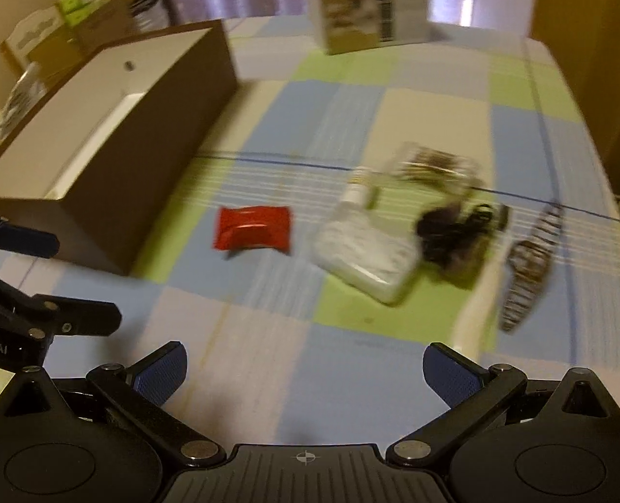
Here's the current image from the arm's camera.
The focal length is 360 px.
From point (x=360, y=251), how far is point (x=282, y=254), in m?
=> 0.075 meters.
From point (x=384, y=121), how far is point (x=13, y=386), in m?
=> 0.434 meters.
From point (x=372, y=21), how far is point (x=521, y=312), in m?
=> 0.480 meters.
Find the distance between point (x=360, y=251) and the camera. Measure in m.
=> 0.290 meters.
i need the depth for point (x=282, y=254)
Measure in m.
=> 0.326 meters.
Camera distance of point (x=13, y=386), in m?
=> 0.061 meters.
